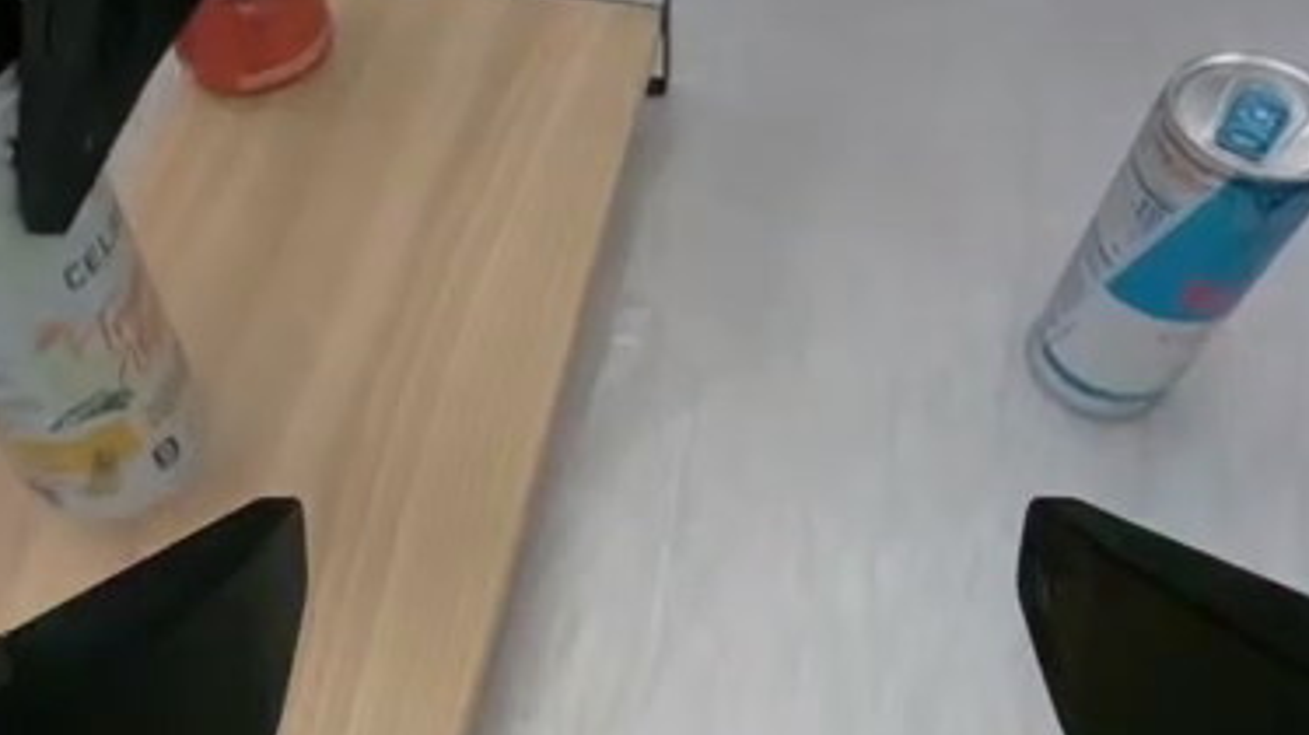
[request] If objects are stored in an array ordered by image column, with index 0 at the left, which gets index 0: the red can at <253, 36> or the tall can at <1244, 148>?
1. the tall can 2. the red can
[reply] 2. the red can
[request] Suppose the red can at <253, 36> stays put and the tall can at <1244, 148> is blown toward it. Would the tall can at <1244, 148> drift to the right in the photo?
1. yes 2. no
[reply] 2. no
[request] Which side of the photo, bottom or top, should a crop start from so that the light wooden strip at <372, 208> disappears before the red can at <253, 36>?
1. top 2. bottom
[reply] 2. bottom
